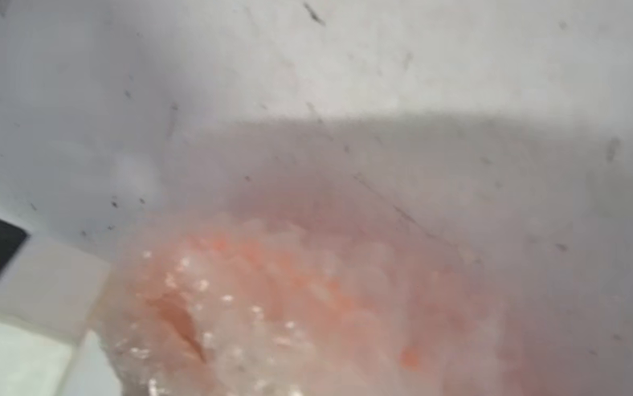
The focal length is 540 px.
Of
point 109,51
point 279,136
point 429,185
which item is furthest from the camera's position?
point 109,51

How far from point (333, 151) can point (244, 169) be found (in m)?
0.030

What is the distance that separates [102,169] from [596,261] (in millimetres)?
160

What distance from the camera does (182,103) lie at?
144 mm

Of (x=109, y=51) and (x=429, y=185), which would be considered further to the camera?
(x=109, y=51)

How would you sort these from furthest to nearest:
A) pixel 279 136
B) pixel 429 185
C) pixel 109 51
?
pixel 109 51 → pixel 279 136 → pixel 429 185

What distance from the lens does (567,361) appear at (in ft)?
0.312

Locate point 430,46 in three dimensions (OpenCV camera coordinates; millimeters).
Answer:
(20, -24, 93)

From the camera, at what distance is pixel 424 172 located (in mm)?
102

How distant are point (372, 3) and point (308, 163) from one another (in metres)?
0.036

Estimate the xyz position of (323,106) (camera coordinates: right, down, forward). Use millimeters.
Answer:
(2, -18, 113)

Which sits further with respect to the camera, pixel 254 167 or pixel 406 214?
pixel 254 167

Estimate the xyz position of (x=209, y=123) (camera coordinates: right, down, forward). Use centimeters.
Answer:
(-2.7, -1.8, 13.9)

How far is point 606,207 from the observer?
0.270ft

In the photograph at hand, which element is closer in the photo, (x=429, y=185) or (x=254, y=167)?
(x=429, y=185)

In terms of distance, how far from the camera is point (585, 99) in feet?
0.261

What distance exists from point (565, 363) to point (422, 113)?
0.162ft

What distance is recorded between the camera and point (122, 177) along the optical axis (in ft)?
0.597

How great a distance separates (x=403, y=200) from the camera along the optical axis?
107 mm

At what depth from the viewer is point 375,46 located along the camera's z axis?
100mm

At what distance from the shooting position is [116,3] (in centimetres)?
15.0
